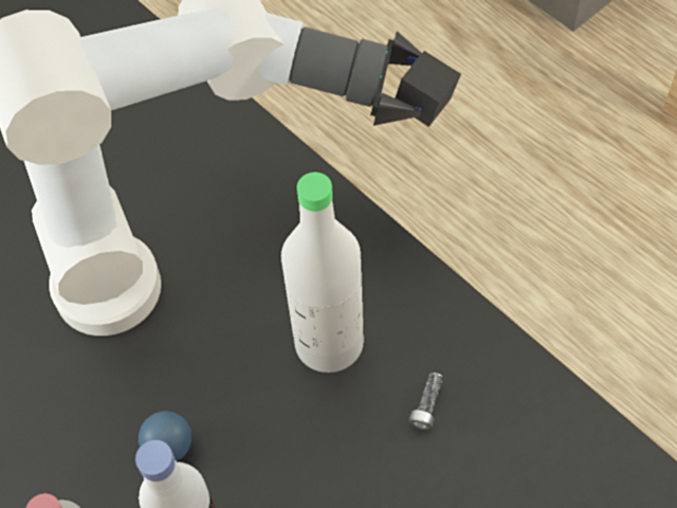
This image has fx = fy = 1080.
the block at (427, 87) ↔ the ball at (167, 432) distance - 453 millimeters
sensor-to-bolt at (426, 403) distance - 1135 millimeters
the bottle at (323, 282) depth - 1016 millimeters
